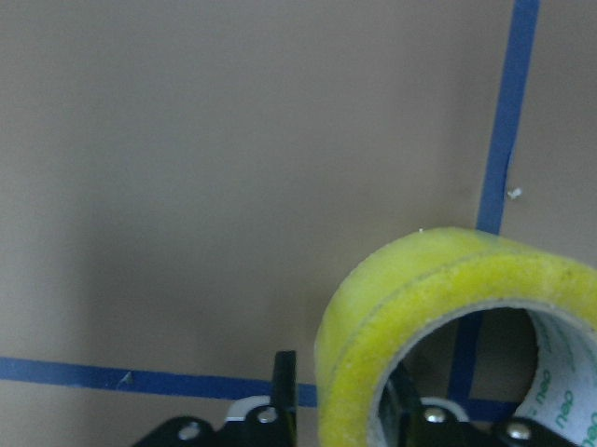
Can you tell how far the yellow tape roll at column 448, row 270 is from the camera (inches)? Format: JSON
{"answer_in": 5.1}
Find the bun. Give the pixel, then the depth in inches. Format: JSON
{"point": null, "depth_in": null}
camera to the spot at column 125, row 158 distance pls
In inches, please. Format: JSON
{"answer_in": 6.6}
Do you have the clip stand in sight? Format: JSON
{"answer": false}
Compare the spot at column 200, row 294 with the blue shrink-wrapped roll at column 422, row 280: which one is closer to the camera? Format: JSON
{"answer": null}
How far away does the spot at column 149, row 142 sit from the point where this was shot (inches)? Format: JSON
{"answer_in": 6.6}
